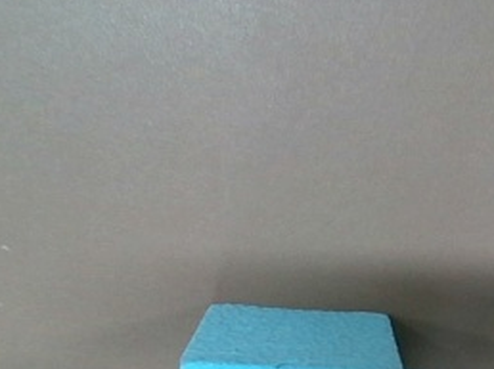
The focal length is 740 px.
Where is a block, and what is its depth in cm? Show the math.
Pixel: (244, 341)
Edge pixels: (188, 344), (393, 333)
Span in the image = √((393 - 188)² + (344 - 333)²) = 205 px
Real span ≈ 6.2 cm
Depth = focal length × real span / span in the image = 740 × 6.2 / 205 = 22.4 cm
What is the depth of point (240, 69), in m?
0.229
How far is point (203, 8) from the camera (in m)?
0.225
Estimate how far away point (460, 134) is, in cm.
23.5
